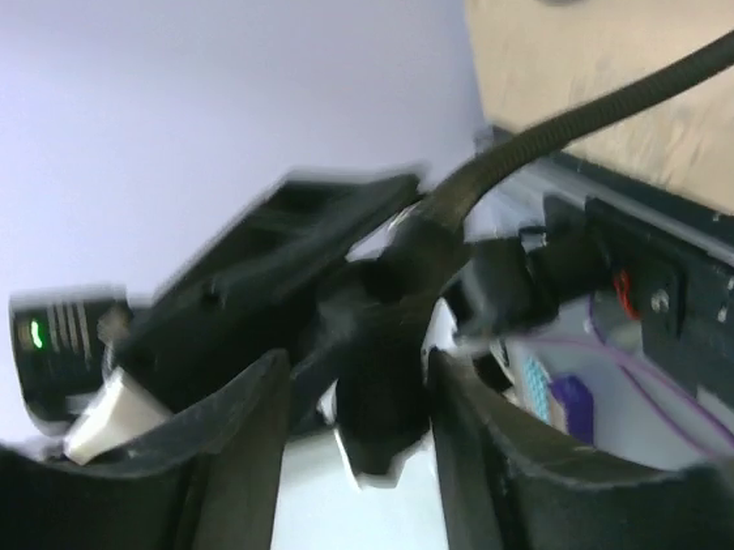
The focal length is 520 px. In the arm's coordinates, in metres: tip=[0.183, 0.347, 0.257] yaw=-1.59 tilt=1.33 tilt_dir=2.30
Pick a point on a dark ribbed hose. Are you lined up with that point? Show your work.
Dark ribbed hose: at (447, 207)
Going straight down, the gripper lands: right of the image
Offset right in the image ~ -0.033 m
Offset up in the image ~ 0.001 m
Image right, in the arm's axes = (cos(yaw), sin(yaw)) = (cos(-1.59), sin(-1.59)) = (-0.019, -1.000)
Image up, in the arm's axes = (-sin(yaw), cos(yaw)) = (1.000, -0.019)
Move = offset right * image right + offset up * image up = -0.033 * (-0.019, -1.000) + 0.001 * (1.000, -0.019) = (0.002, 0.033) m
Target = tip + move = (0.183, 0.347) + (0.002, 0.033) = (0.185, 0.380) m
Length of the move = sqrt(0.002**2 + 0.033**2) = 0.033 m
Lined up (within 0.02 m)? 0.033 >= 0.02, so no
